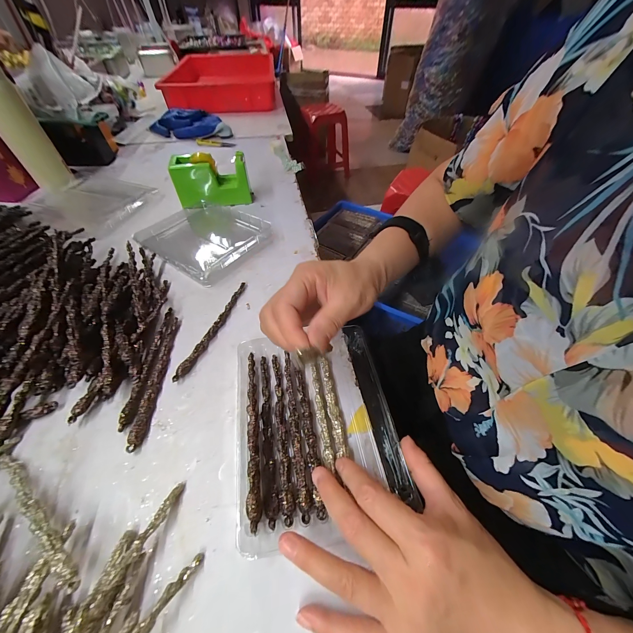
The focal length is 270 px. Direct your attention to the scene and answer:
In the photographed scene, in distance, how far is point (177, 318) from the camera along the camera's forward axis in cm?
34.3

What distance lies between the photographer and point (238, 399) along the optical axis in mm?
281

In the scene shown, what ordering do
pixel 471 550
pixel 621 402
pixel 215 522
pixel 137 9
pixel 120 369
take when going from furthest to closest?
pixel 137 9, pixel 120 369, pixel 215 522, pixel 471 550, pixel 621 402

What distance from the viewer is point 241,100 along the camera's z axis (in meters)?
0.85

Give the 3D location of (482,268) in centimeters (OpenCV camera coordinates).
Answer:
(13.2, -3.8, 21.6)

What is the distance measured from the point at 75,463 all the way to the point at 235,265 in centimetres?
27.8

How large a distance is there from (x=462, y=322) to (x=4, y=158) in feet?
2.60

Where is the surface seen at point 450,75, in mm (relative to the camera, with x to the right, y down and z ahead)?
(1034, -1851, 2088)

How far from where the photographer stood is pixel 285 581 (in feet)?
0.64

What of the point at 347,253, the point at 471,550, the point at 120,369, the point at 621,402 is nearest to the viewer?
the point at 621,402

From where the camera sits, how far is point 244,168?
0.48 metres

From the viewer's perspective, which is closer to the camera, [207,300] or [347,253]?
[207,300]

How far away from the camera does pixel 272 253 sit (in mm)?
428

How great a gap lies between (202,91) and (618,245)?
3.342 ft

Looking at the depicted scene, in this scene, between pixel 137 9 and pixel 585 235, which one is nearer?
pixel 585 235

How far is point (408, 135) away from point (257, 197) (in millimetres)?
2332

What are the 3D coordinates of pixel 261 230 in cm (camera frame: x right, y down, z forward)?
(-8.9, -13.9, 44.0)

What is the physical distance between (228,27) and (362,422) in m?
2.02

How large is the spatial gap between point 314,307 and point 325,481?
0.465ft

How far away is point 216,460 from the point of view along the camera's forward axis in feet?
0.81

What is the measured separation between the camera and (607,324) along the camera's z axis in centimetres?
15.1

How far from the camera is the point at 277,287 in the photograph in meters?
0.39

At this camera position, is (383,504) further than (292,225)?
No
